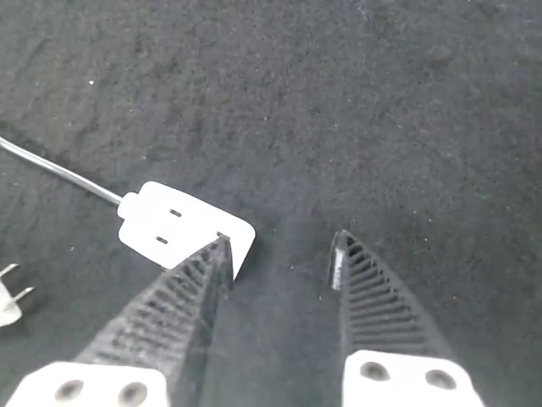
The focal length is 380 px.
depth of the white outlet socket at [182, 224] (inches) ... 5.8
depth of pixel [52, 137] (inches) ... 7.1
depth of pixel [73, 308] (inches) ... 6.6
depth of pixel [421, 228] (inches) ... 6.3
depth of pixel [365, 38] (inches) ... 6.9
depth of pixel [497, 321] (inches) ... 6.0
